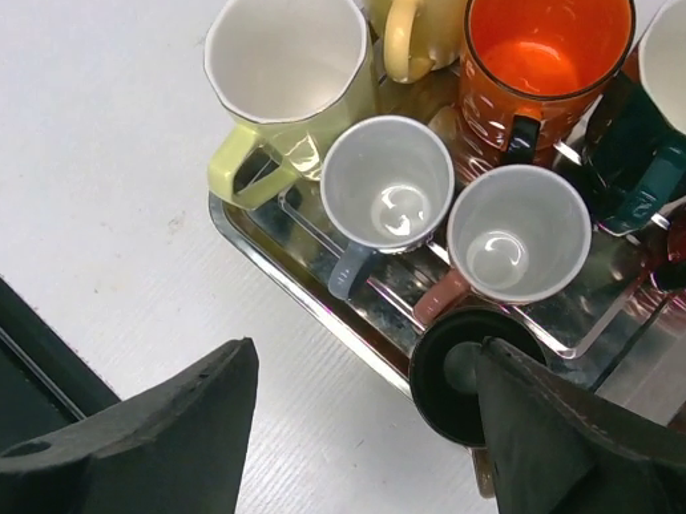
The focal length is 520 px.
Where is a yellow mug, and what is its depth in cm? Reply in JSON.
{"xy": [287, 51], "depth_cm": 29.2}
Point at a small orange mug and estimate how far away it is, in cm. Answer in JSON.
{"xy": [548, 27], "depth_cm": 32.3}
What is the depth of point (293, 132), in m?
0.252
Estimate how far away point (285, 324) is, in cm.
34.6
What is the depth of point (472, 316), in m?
0.246
